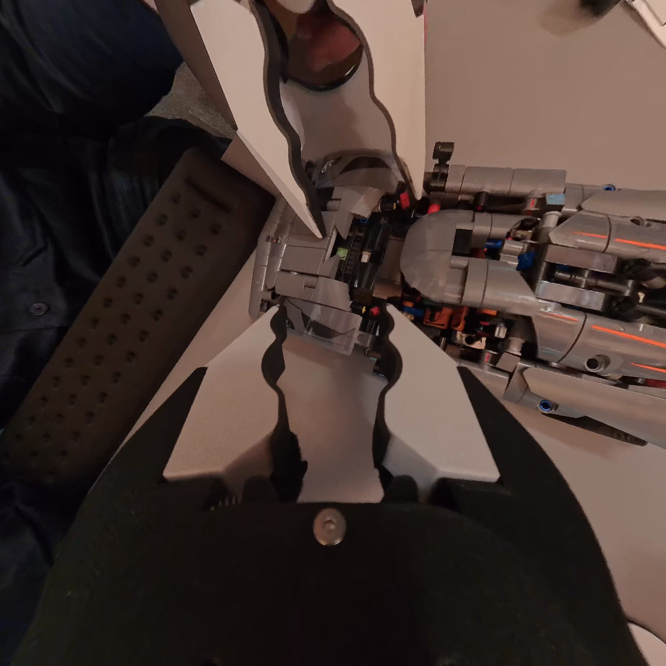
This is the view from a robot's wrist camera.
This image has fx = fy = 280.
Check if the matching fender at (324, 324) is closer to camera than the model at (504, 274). No.
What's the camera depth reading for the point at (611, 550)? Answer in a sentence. The estimated depth of the point at (611, 550) from the camera is 6.5 in.
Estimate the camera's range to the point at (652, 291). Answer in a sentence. The point at (652, 291) lies at roughly 4.9 in from the camera.
